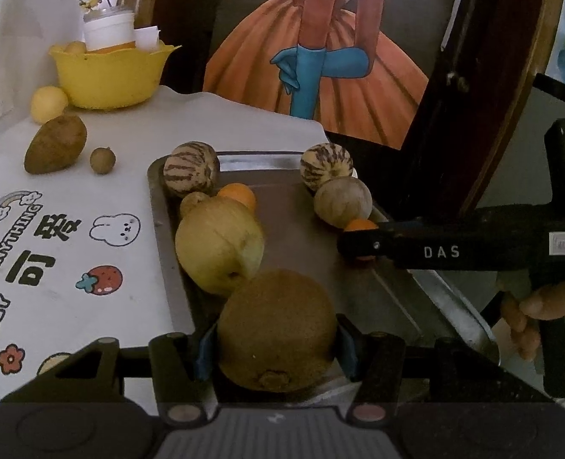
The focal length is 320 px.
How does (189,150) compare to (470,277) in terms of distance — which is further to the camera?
(470,277)

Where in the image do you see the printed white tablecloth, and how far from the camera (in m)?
(53, 248), 0.183 m

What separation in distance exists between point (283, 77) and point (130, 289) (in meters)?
0.73

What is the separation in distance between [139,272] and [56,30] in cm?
48.0

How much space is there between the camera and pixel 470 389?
59 mm

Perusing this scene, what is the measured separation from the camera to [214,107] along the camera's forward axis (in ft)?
1.67

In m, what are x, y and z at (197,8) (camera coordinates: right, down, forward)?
(-0.205, -0.549, 0.618)

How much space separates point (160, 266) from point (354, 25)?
0.78 meters

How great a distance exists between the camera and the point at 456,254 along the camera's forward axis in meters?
0.16

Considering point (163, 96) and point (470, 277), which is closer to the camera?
point (163, 96)

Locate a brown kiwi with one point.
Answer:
[275,328]

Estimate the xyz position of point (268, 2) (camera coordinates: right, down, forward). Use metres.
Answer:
(-0.031, -0.559, 0.628)

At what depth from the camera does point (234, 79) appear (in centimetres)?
74.8

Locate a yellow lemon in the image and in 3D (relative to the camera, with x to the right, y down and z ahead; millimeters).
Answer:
(48, 104), at (-318, -177, 318)

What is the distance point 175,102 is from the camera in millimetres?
489

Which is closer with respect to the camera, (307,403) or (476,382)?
(476,382)

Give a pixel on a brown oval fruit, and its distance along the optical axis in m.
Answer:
(55, 144), 0.234 m

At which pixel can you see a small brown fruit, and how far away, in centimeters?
(102, 159), 26.2 centimeters

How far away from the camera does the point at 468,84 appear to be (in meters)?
0.73

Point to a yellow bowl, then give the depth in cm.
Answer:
(108,76), 35.4 cm

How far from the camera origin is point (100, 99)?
0.38 meters

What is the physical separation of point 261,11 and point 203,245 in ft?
2.37

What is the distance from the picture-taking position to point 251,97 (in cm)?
78.2
